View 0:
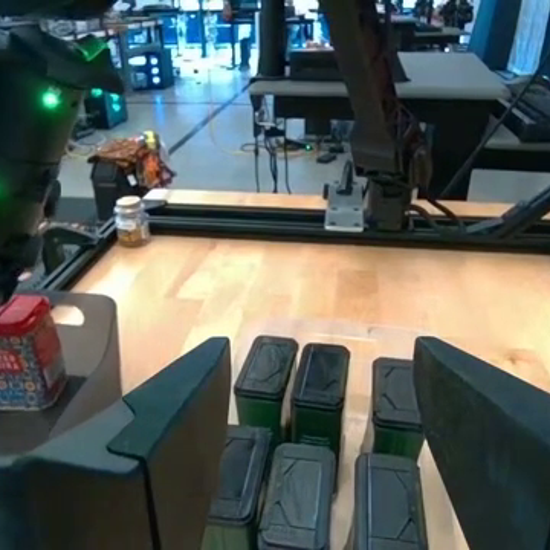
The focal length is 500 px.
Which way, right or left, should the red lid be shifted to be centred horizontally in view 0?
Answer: right
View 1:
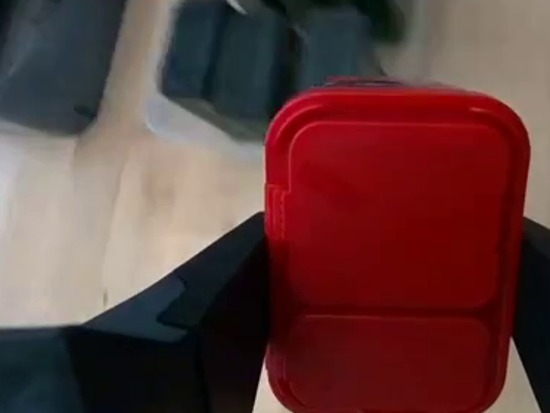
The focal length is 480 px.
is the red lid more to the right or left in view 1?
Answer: right
